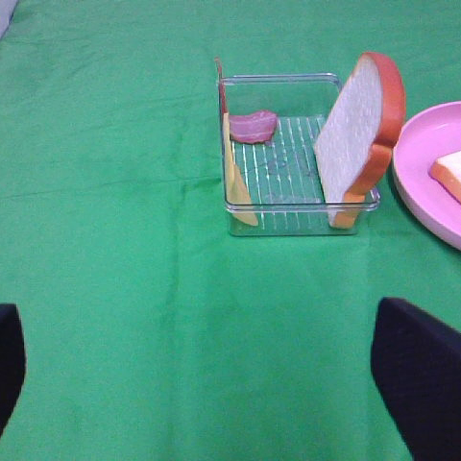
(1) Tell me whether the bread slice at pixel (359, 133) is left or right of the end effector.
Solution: Going by the photo, right.
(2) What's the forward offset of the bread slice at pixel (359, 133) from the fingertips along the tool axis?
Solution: Estimated 29.0 centimeters.
